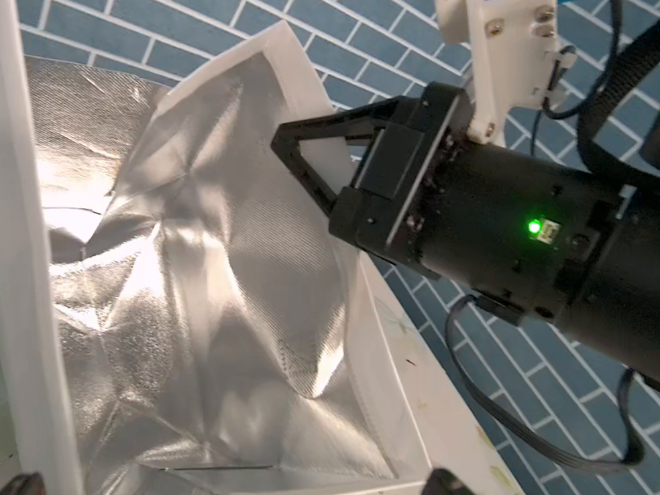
In camera coordinates, the point at column 536, row 240 has a depth of 0.171 meters.
distance from the point at column 288, row 74 to the point at column 522, row 354 is roughly 0.742 meters
The point at column 424, row 341 has a depth from the camera of 0.936 meters.
The point at column 444, row 472 sits 0.095 meters from the camera.
Seen from the camera, of the point at column 522, row 354 and the point at column 592, row 319 the further one is the point at column 522, row 354.
The point at column 483, row 70 lies at roughly 0.199 meters from the camera.
Between the point at column 592, row 319 and the point at column 424, row 341, the distance is 0.789 meters.
The range from the camera to the point at column 288, row 74 is 0.241 meters.
